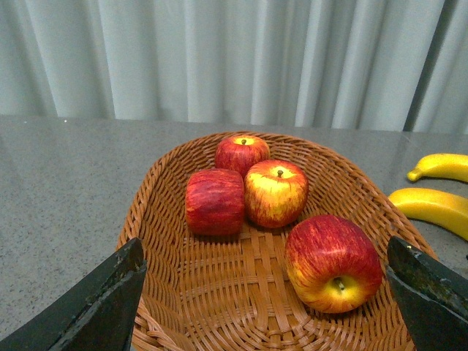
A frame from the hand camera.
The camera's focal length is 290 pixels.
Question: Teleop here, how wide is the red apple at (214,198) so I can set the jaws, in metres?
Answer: 0.054 m

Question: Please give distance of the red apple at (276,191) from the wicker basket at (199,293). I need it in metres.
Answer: 0.118 m

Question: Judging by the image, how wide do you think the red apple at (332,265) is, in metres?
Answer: 0.064 m

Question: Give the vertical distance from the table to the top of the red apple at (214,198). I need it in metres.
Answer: 0.082 m

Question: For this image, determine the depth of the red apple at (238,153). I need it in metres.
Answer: 0.344 m

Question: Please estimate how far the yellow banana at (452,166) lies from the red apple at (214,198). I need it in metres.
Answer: 0.399 m

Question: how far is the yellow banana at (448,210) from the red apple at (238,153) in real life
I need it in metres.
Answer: 0.257 m

